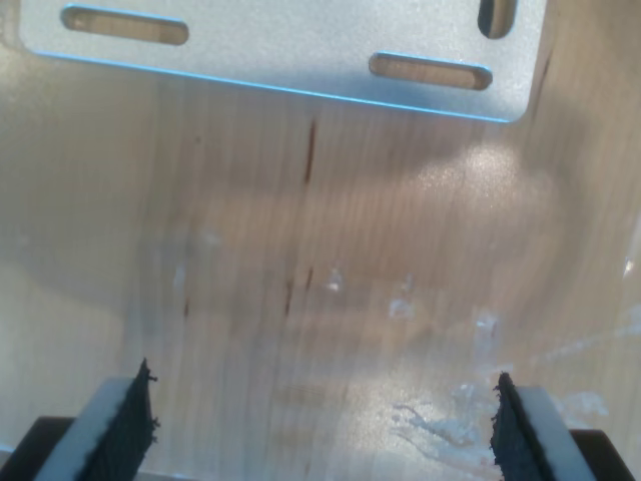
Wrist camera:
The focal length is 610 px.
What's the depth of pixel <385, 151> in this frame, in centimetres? about 15.7 centimeters
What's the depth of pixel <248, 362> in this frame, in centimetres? about 17.4 centimeters
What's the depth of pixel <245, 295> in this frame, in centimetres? about 16.9 centimeters
